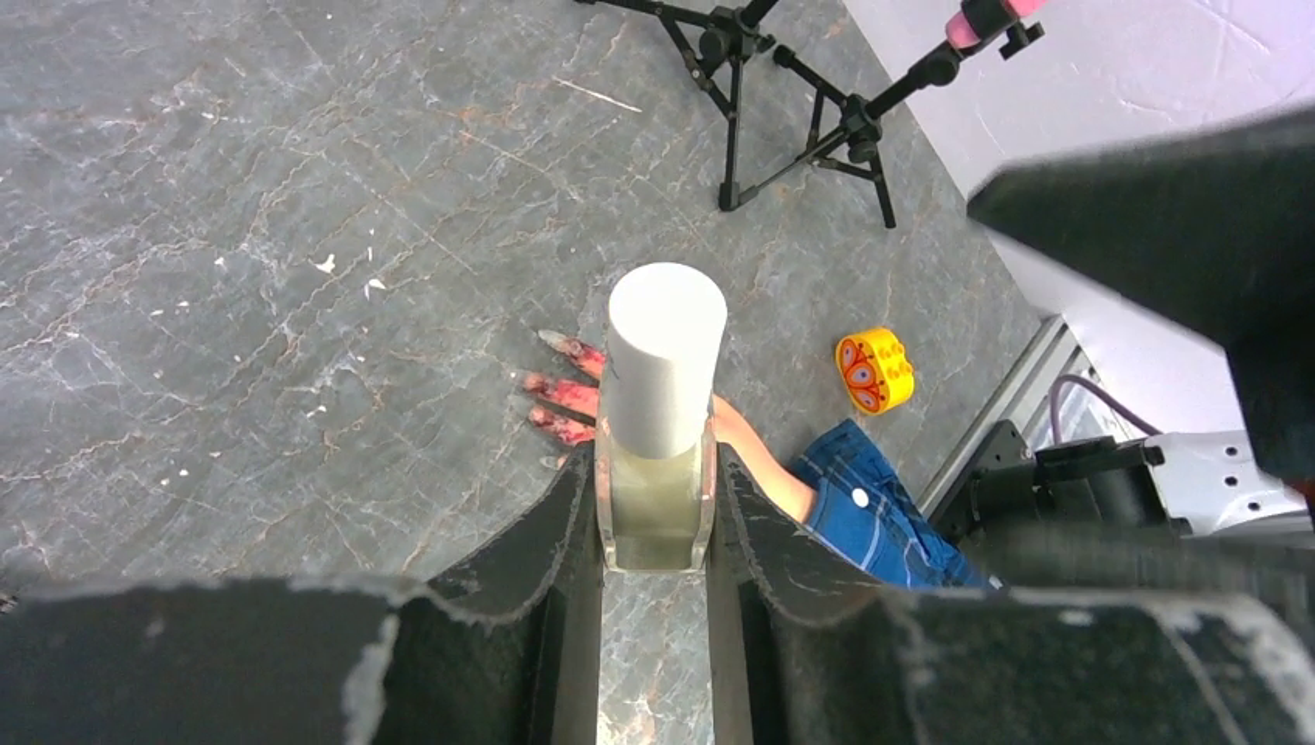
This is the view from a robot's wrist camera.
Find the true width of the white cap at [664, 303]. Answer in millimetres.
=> Somewhere near 14 mm.
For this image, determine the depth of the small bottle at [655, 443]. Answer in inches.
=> Close to 4.0 in.
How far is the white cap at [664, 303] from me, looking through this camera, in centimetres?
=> Its depth is about 8.7 cm.
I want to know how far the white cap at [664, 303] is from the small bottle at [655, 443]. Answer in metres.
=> My estimate is 0.025 m.
